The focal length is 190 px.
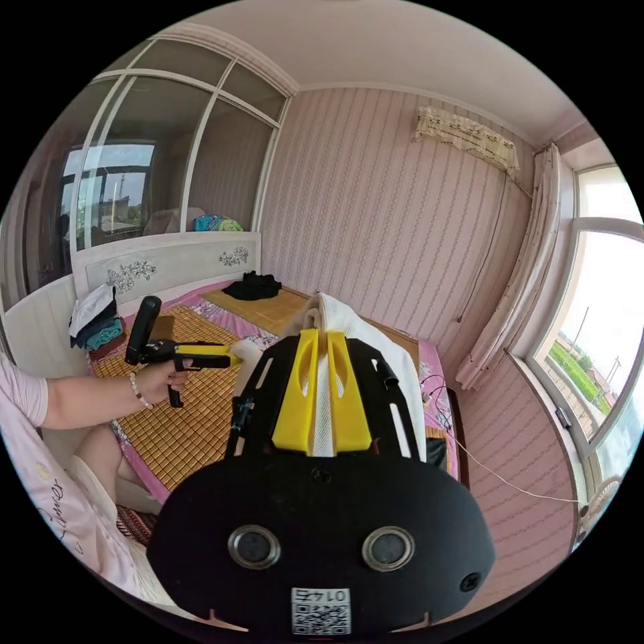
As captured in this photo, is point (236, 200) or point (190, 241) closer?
point (190, 241)

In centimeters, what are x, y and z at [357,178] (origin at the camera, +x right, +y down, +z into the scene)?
(31.1, -136.9, 138.4)

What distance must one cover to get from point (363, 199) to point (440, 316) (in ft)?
4.222

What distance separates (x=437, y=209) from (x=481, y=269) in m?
0.650

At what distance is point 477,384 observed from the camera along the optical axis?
53.26 inches

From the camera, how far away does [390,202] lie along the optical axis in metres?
1.374

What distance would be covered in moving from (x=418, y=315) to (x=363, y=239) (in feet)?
2.846

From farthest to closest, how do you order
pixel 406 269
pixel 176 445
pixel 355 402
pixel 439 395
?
pixel 406 269
pixel 439 395
pixel 176 445
pixel 355 402

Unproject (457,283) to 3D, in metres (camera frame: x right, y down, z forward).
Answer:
(1.187, -0.402, 1.406)

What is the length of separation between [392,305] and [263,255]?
1.531 metres

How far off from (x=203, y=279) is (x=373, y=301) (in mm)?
1620

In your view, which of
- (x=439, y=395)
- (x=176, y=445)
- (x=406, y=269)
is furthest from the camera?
(x=406, y=269)

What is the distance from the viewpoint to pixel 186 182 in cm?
99.8

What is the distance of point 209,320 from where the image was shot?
1171 mm

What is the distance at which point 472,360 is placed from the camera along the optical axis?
4.368 feet

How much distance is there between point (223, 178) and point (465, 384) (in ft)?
11.839

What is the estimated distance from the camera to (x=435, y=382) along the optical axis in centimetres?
113.6

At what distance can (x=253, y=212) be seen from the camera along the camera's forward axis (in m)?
1.861

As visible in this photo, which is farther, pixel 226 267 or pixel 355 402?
pixel 226 267

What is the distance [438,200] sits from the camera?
3.959 feet

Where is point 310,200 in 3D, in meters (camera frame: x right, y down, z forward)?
(-0.135, -1.282, 1.635)

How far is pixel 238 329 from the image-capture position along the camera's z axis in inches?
46.67

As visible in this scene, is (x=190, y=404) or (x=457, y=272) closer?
(x=190, y=404)
